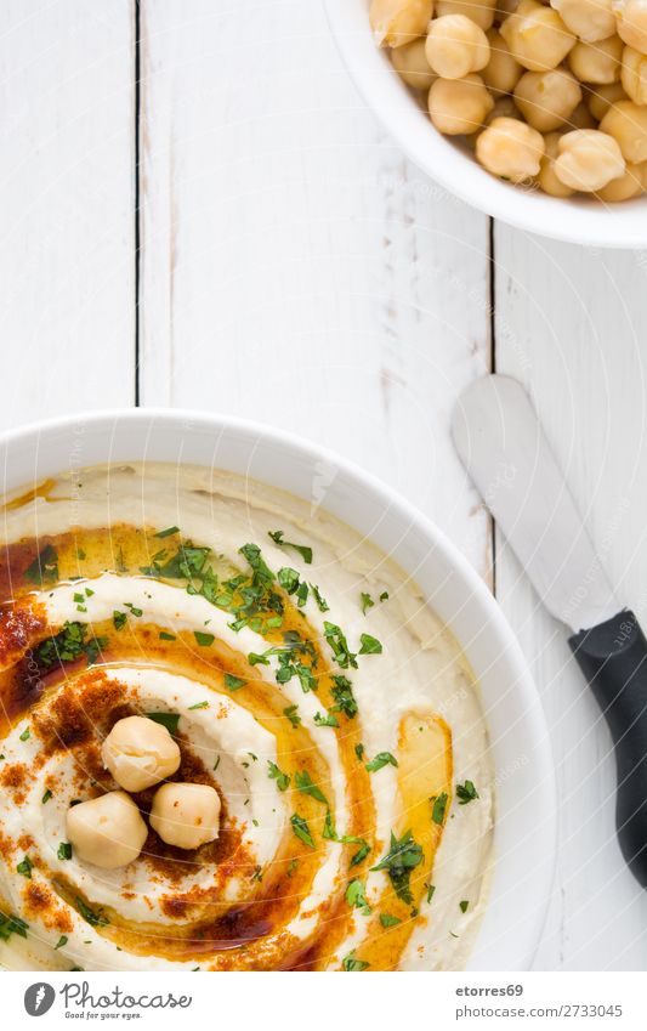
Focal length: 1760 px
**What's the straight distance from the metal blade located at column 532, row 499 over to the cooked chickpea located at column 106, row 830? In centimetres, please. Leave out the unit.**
9.7

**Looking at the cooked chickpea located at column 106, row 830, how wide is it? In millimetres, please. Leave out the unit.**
13

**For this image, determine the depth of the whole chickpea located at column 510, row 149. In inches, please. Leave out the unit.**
11.6

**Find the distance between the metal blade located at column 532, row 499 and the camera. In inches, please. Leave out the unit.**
12.6

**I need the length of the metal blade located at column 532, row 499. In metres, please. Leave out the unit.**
0.049

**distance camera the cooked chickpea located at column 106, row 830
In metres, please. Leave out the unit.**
0.289

